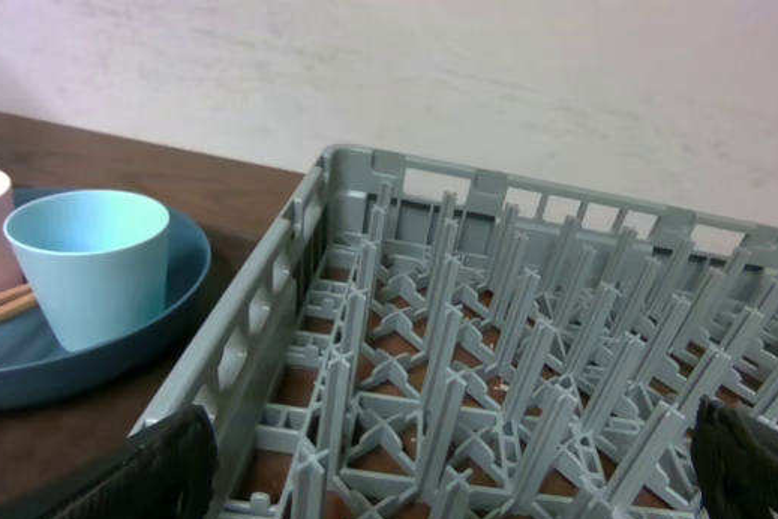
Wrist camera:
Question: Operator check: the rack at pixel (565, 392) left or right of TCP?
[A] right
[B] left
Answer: [A]

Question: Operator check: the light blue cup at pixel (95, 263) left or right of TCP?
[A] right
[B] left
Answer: [B]

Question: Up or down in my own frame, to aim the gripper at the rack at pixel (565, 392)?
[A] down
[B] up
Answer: [A]

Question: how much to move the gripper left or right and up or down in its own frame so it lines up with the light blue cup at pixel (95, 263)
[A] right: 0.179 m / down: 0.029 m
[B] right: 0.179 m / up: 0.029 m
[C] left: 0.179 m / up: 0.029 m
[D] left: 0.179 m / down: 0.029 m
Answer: [D]

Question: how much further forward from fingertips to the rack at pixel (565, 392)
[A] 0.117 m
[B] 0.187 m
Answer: [A]

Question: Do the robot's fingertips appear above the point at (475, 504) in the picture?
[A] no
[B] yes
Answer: [B]

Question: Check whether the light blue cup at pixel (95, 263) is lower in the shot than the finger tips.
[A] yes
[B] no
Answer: [B]

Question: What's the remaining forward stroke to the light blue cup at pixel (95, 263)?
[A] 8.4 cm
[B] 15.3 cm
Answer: [B]

